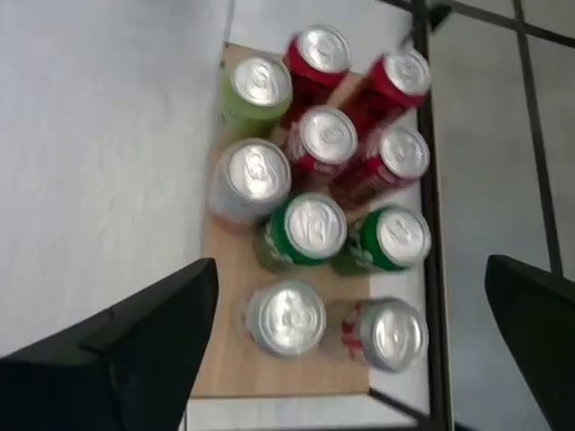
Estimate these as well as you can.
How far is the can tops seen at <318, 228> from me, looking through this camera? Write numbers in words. Three hundred thirty-nine millimetres.
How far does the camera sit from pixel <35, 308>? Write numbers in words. Four hundred sixteen millimetres.
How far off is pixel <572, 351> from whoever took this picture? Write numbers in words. Seventy-one millimetres.
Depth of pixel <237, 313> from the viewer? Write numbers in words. Four hundred seventeen millimetres.
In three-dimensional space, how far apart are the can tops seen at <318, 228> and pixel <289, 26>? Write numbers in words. Three hundred sixty-six millimetres.
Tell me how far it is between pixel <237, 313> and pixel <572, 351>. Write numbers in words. Three hundred seventy millimetres.
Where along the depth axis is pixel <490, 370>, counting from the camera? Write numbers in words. One thousand three hundred eleven millimetres.
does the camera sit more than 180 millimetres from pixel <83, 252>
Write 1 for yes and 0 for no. 1
